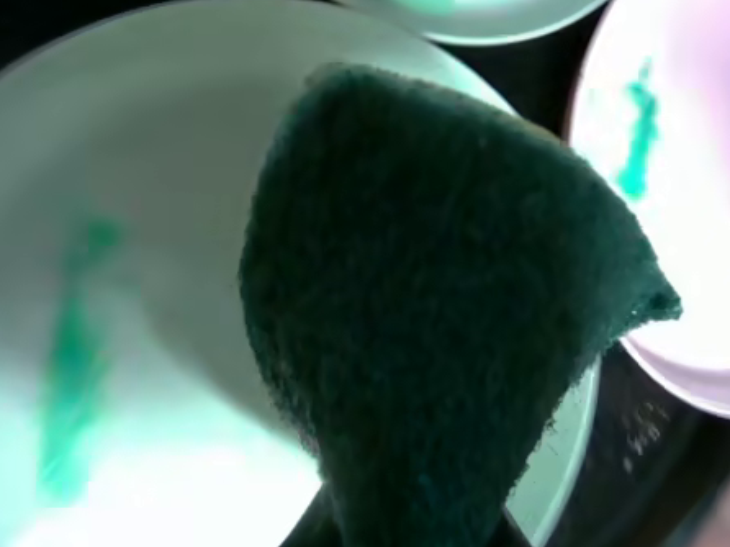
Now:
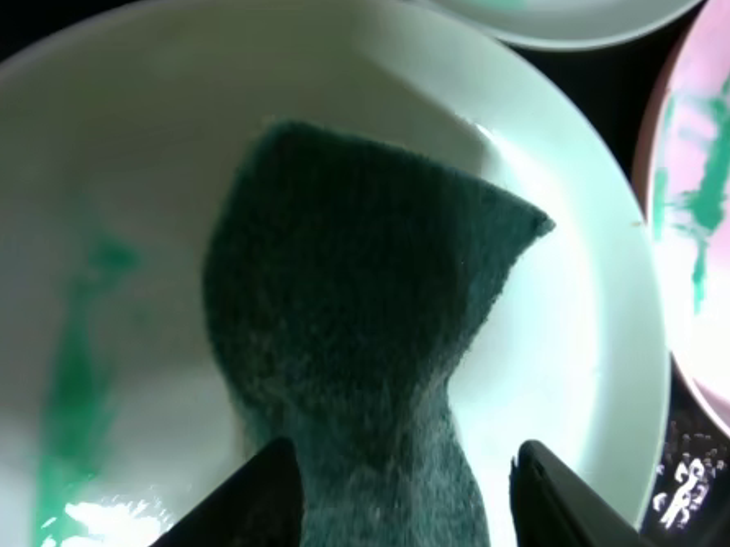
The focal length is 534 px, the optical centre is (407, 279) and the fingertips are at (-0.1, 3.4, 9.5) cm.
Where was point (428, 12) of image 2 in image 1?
[361, 17]
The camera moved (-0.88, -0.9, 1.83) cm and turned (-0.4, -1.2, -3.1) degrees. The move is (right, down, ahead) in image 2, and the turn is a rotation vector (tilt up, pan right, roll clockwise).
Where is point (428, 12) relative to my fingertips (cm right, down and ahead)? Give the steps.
In image 1: (361, 17)
Lens distortion: small
With the camera's turn undone = (361, 17) rotated by (0.4, 1.2, 3.1) degrees = (386, 11)
Disparity in x = 386 − 428 = -42 px
Pixels from centre = 386 − 407 = -21 px
Depth = (focal length × move right − pixels from centre × move ahead) ÷ disparity = (534 × (-0.88) − (-21) × 1.83) ÷ (-42) = (-469.92 − (-38.43)) ÷ (-42) = -431.49 ÷ (-42) = 10.3 cm
Right of the camera = (x − centre x) × depth ÷ focal length = (428 − 407) × 10.3 ÷ 534 = 0.4 cm
Down from the camera = (y − centre y) × depth ÷ focal length = (12 − 279) × 10.3 ÷ 534 = -5.2 cm
Offset = (right, down, depth) − fingertips = (0.4, -5.2, 10.3) − (-0.1, 3.4, 9.5) = (0.5, -8.6, 0.8) cm
Between the fingers? no
